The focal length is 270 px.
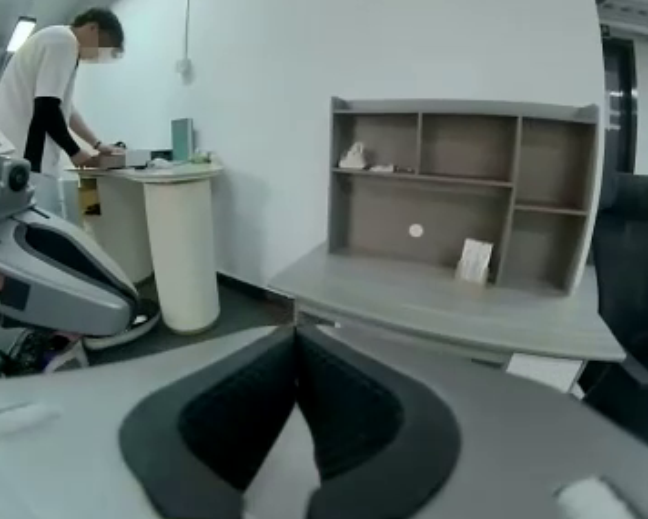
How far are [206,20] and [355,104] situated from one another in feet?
3.42

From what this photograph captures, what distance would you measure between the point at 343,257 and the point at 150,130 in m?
1.60

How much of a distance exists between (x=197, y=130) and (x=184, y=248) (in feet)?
2.46

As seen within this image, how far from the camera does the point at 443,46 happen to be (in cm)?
75.2

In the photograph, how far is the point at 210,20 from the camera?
1051mm

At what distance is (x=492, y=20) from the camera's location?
25.56 inches

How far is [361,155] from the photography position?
0.94 metres

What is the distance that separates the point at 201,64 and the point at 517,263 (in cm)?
179.3

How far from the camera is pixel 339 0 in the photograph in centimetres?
80.0

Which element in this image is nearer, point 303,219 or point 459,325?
point 459,325

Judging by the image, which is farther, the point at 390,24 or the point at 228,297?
the point at 228,297

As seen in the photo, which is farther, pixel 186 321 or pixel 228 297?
pixel 228 297

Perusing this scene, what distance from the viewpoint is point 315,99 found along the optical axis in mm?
1013

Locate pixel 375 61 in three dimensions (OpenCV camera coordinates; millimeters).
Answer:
(216, -735, 861)

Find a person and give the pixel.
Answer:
[57, 97]

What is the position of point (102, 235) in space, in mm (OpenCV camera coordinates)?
(-1267, -74, 1314)

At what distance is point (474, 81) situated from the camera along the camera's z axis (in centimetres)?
76.8

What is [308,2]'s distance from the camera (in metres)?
0.84
